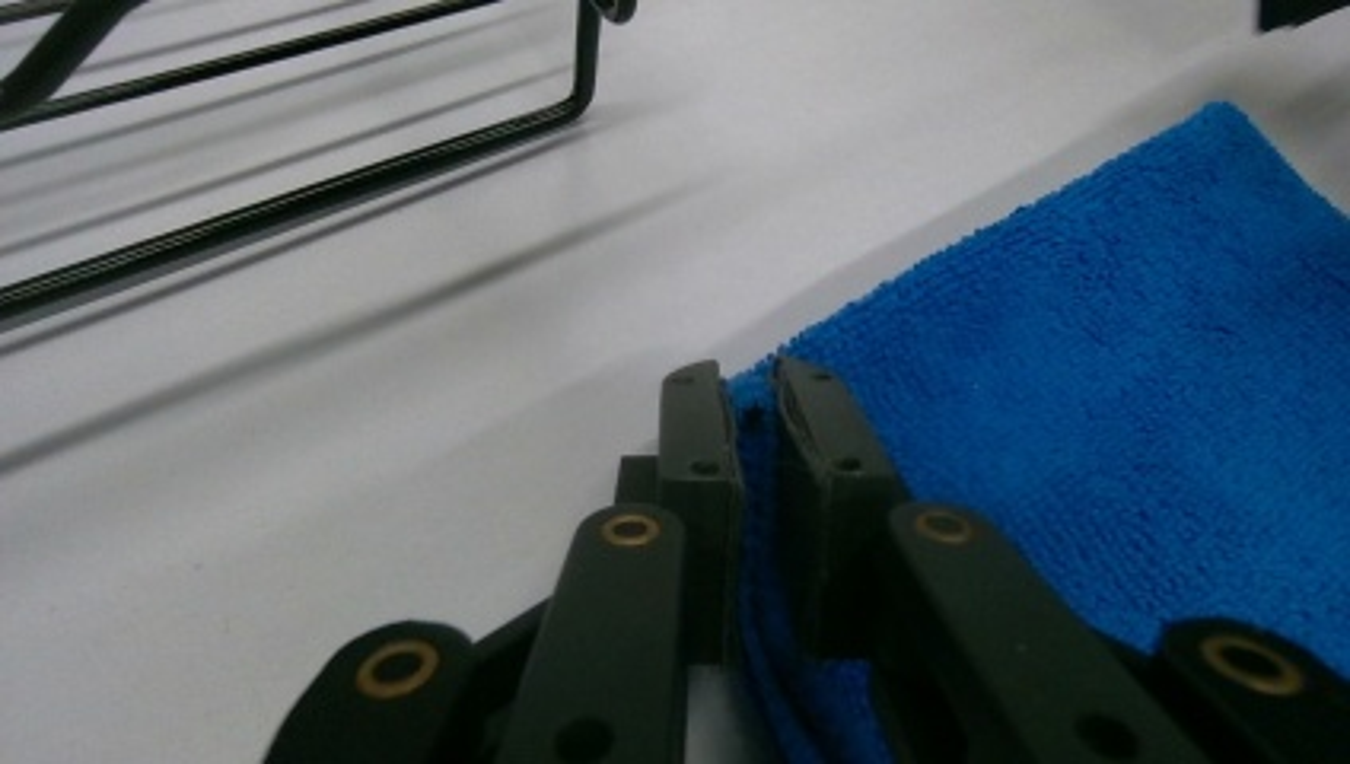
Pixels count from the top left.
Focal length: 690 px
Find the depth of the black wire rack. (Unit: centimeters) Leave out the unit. 6.7
